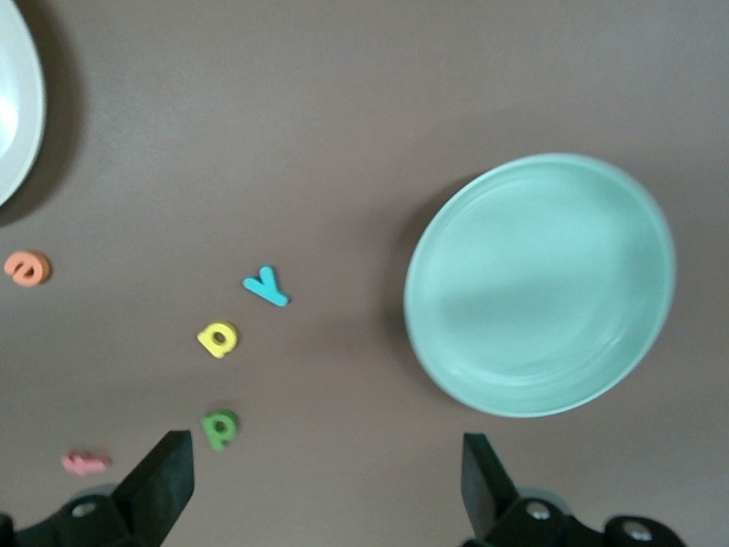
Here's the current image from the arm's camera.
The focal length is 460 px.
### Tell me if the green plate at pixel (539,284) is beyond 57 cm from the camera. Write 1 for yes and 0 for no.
0

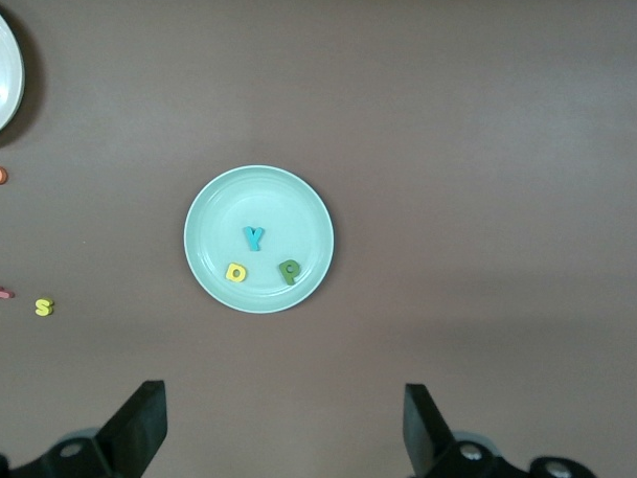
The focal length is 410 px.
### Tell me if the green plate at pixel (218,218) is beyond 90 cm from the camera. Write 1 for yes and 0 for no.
0

